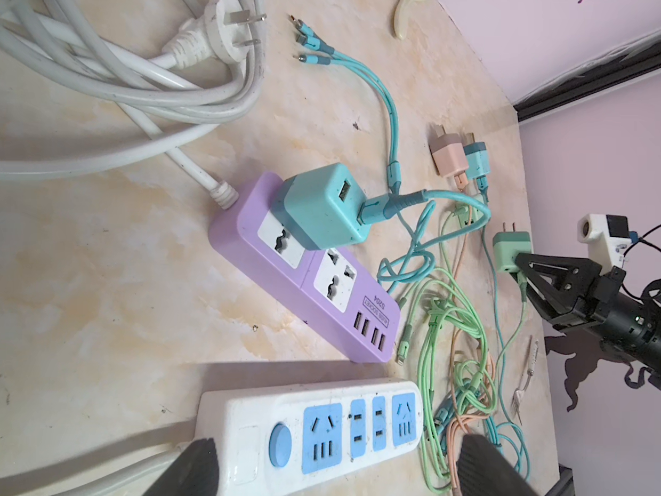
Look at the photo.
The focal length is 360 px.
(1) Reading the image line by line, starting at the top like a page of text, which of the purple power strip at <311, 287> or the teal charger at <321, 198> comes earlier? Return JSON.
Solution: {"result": "the teal charger"}
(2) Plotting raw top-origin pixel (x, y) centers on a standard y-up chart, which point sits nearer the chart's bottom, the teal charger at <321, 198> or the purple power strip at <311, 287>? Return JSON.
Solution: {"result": "the teal charger"}
